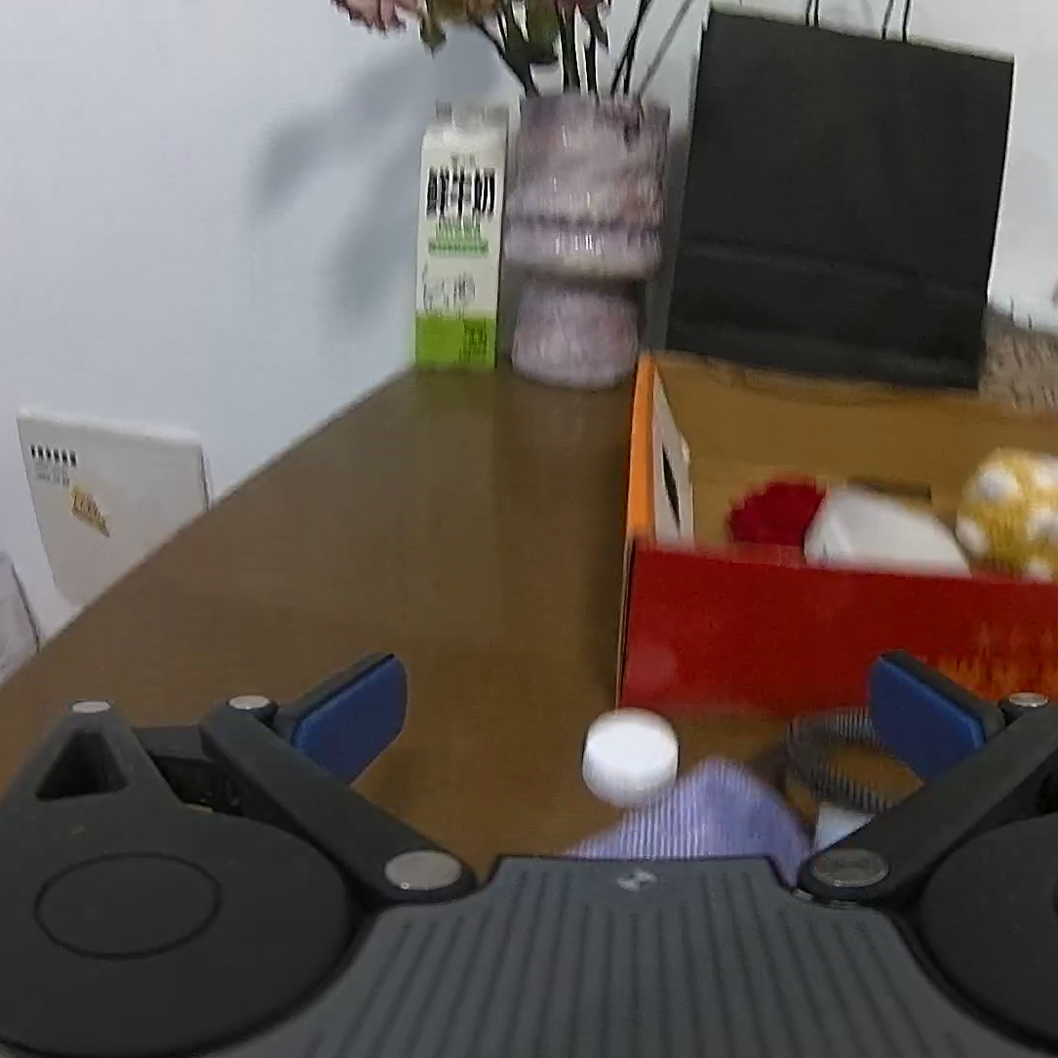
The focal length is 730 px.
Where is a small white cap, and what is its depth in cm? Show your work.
Pixel: (631, 755)
Endpoints: (581, 759), (679, 759)
Size in the image = 679 - 581 = 98 px
True size ≈ 3.0 cm
Depth = focal length × true size / size in the image = 730 × 3.0 / 98 = 22.3 cm
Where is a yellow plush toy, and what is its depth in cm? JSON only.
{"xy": [1040, 524], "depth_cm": 32.6}
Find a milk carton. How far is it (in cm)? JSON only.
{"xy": [462, 265], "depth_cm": 59.8}
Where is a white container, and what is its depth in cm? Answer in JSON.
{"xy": [880, 533], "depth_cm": 29.0}
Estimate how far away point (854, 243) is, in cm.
54.1
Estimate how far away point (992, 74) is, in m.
0.464
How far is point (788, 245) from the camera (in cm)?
54.9
